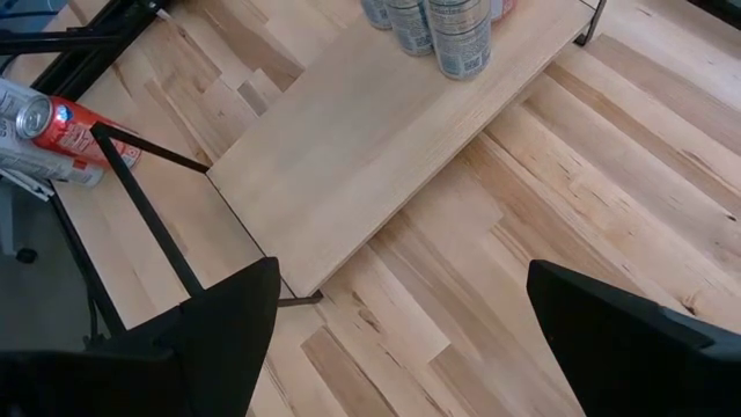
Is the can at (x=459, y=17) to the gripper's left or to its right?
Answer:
I'd say right.
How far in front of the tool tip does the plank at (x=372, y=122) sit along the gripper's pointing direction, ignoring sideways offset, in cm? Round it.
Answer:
Close to 31 centimetres.
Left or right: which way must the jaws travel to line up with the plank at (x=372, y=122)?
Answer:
Going by the photo, left.
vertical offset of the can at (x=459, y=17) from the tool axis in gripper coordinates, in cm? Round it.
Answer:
Move the gripper 9 centimetres up.
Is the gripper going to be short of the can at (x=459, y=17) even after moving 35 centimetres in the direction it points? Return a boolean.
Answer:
false
